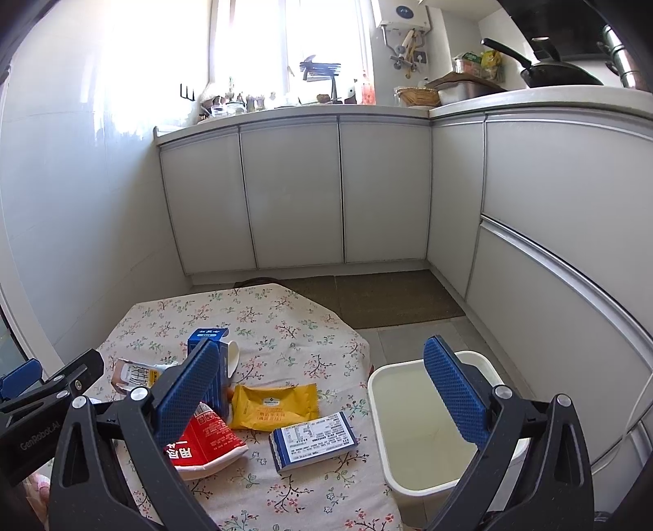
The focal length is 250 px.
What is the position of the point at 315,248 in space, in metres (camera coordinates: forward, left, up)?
(1.102, 0.026, 0.095)

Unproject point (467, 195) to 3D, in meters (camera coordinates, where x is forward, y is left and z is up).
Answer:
(0.713, -0.486, 0.249)

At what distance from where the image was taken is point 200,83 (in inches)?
44.06

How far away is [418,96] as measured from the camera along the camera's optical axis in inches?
33.37

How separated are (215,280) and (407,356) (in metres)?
0.95

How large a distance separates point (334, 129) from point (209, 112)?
83.3cm

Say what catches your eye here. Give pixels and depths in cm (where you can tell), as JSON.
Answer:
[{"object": "slick yellow wrapper", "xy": [274, 404], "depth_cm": 31.4}, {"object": "white bin", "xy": [412, 482]}]

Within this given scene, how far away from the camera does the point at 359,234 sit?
1.07 meters

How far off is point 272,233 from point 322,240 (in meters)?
0.22

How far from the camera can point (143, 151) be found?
2.468 feet

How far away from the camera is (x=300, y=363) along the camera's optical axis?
1.309ft

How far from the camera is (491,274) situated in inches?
24.72

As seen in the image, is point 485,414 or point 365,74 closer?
point 485,414

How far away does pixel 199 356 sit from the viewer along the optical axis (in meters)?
0.09

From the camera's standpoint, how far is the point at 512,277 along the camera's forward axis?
525mm

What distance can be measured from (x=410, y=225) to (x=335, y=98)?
80.4 centimetres

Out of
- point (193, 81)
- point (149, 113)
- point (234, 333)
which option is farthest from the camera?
point (193, 81)

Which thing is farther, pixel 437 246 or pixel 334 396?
pixel 437 246
